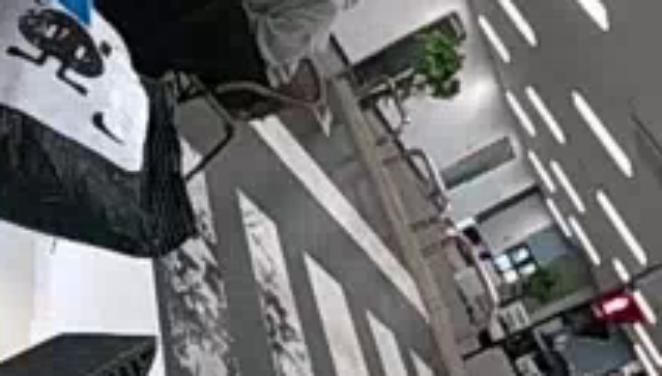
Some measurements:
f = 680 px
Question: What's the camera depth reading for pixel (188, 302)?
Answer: ~2.48 meters.

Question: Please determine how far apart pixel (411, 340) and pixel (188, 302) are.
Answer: ~3.66 meters.

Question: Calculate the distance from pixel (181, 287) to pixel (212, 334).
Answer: ~0.21 meters.

